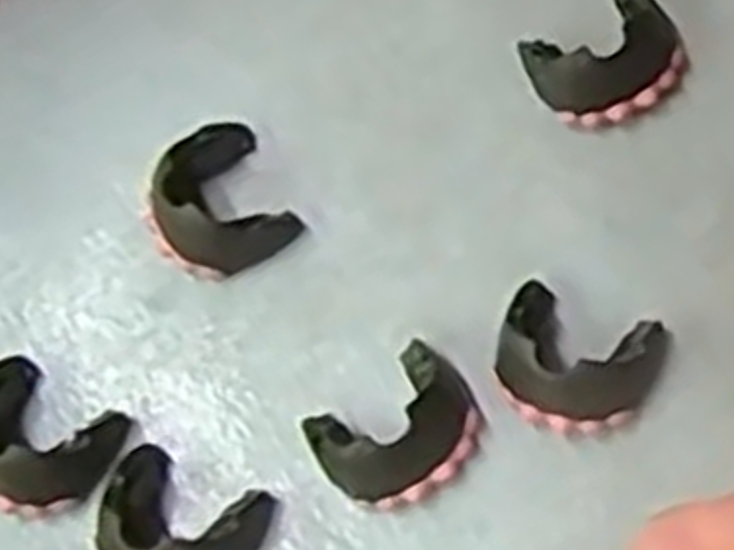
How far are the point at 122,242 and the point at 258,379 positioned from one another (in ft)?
0.07

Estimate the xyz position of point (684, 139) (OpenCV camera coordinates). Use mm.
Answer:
(33, -14, 156)

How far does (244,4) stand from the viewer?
0.573ft

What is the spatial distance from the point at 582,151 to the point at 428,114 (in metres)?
0.02

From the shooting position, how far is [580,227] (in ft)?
0.51

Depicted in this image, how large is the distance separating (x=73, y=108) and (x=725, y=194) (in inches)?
2.87

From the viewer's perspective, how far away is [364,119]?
16.6 centimetres

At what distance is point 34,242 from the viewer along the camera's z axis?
0.17m

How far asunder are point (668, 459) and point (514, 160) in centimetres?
3.6

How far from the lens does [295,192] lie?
164 millimetres

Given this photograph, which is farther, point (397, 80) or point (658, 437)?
point (397, 80)

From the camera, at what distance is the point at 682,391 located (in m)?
0.15

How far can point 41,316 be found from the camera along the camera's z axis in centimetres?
16.7

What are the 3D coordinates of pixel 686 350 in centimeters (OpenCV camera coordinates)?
(3.2, 0.8, 14.8)

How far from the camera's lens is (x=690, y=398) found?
0.15m

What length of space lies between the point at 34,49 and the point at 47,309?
0.103 feet

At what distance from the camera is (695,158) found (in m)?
0.15

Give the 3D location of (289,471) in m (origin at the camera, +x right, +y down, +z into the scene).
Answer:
(-0.008, 0.020, 0.154)

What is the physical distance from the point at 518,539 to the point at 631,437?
0.049 feet
